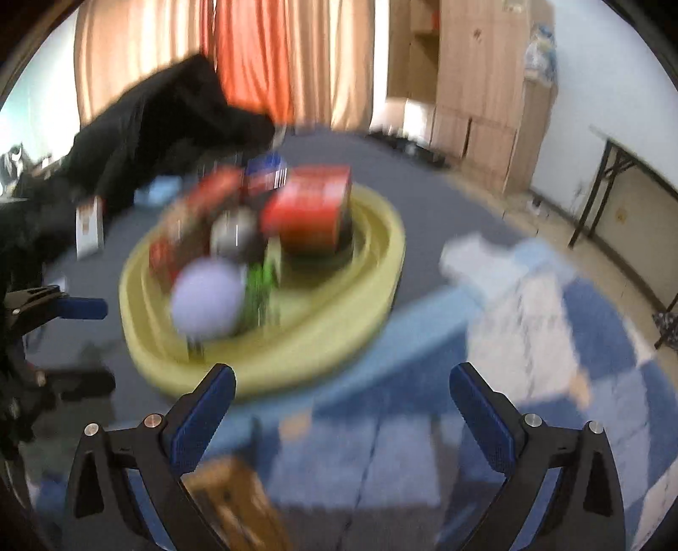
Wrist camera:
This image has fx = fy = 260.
> The spot at (373, 217) or the spot at (404, 431), which one's closer?
Options: the spot at (404, 431) | the spot at (373, 217)
the spot at (404, 431)
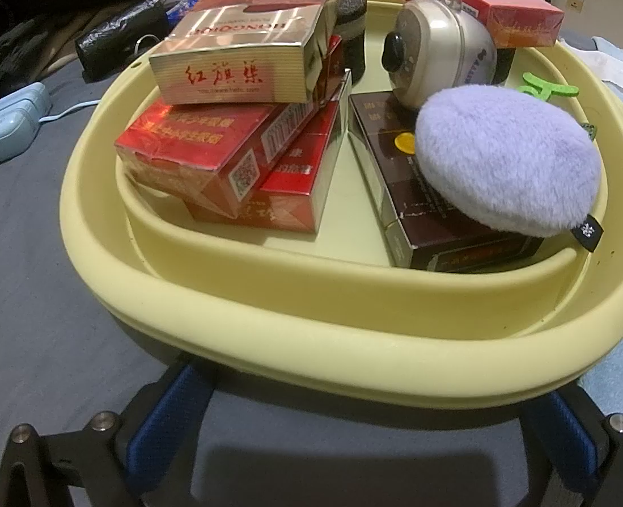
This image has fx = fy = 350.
> The spot at (321, 251) or the spot at (306, 480), which one's closer?
Options: the spot at (321, 251) | the spot at (306, 480)
the spot at (306, 480)
